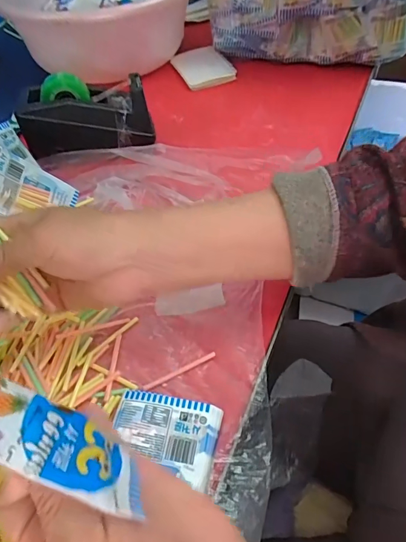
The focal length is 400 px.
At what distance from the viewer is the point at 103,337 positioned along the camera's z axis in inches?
13.69

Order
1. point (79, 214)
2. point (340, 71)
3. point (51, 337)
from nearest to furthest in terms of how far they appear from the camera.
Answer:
point (79, 214)
point (51, 337)
point (340, 71)

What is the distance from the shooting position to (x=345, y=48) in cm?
62.4

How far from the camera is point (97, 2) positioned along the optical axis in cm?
67.9

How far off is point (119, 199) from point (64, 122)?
119mm

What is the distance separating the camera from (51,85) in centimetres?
43.9

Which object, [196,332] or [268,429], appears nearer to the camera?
[268,429]

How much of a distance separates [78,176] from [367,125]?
779mm

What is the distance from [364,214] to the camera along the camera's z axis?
0.28m

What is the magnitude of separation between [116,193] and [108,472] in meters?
0.31

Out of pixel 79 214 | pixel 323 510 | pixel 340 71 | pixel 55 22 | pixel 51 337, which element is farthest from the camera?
pixel 340 71

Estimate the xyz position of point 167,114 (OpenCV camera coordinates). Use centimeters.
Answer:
(-5.0, -22.0, 55.6)

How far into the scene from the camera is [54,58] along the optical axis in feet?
1.86

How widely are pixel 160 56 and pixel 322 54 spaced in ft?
0.87

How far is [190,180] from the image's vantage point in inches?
17.33

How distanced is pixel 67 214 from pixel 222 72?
472 mm

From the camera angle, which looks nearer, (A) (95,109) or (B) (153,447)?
(B) (153,447)

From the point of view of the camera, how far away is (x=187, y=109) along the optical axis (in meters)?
0.57

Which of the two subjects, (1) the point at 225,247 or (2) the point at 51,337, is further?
(2) the point at 51,337

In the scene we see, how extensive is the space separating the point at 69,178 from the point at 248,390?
317 mm

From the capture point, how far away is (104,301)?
0.27m

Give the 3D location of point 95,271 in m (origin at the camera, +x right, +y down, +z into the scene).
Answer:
(-0.067, 0.000, 0.250)

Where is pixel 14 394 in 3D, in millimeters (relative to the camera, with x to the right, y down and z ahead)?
(-83, 54, 176)
